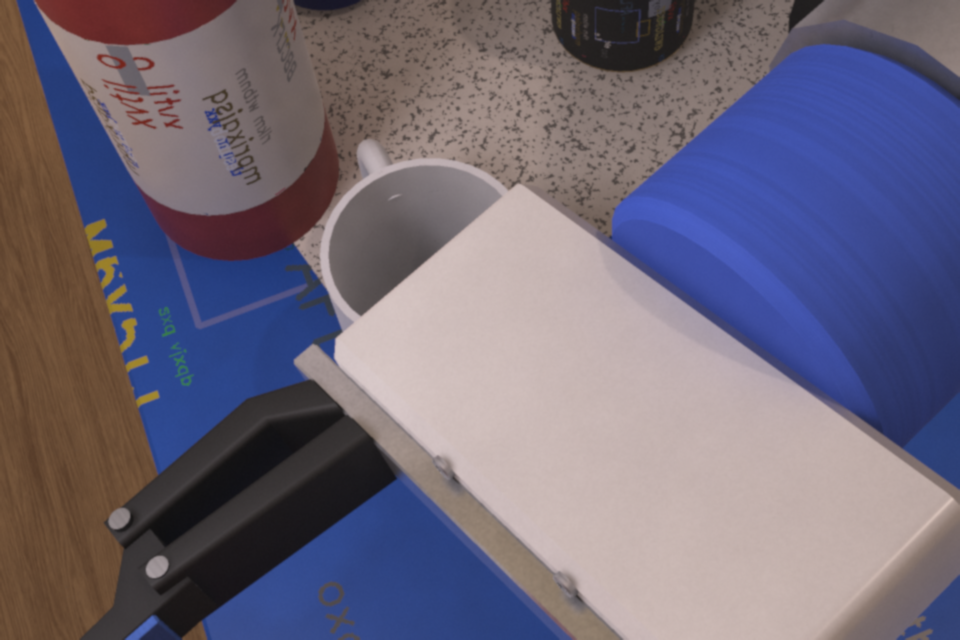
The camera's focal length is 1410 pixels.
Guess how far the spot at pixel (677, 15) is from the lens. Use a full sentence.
The camera's distance to the spot at pixel (677, 15) comes out to 62.0 cm.

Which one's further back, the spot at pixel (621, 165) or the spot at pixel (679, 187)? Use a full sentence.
Of the pair the spot at pixel (621, 165) and the spot at pixel (679, 187), the one farther out is the spot at pixel (621, 165).

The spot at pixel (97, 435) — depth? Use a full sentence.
From the viewpoint of this photo, the spot at pixel (97, 435) is 159.0 cm away.

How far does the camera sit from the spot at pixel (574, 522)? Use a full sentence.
The camera's distance to the spot at pixel (574, 522) comes out to 24.0 cm.

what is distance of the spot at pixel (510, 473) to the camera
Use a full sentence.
In this image, the depth of the spot at pixel (510, 473) is roughly 24.9 cm.

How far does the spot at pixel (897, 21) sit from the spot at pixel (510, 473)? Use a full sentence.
A straight line from the spot at pixel (510, 473) to the spot at pixel (897, 21) would be 10.7 cm long.

